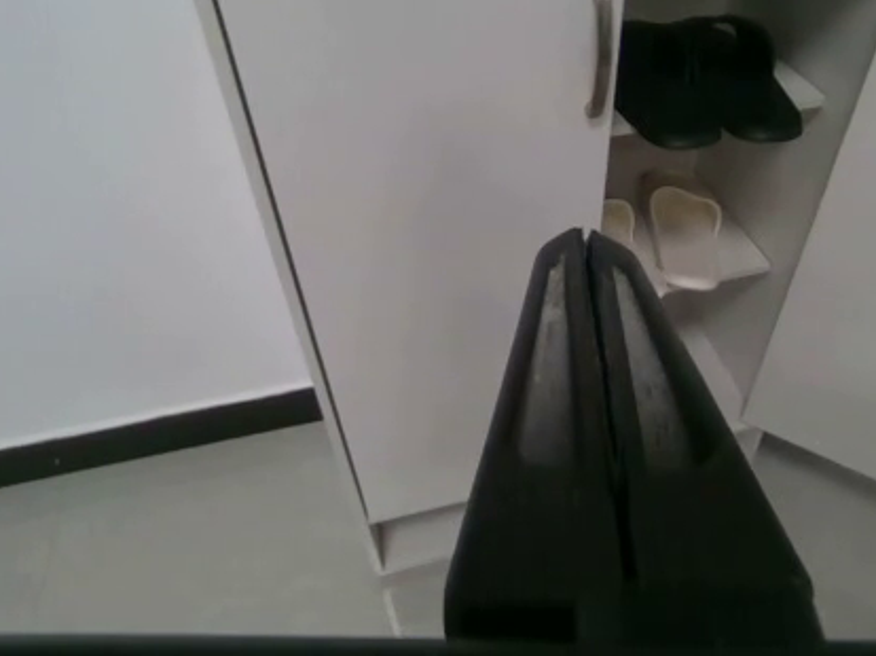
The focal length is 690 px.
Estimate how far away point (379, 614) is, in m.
0.754
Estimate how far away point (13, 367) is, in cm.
74.1
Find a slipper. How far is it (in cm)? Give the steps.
Position in the image: (684, 212)
Edges: (652, 230), (718, 230)
Apparent size = 718 − 652 = 66 px
Physical size ≈ 6.9 cm
Depth = focal length × physical size / apparent size = 690 × 6.9 / 66 = 72.1 cm
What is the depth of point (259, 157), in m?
0.393
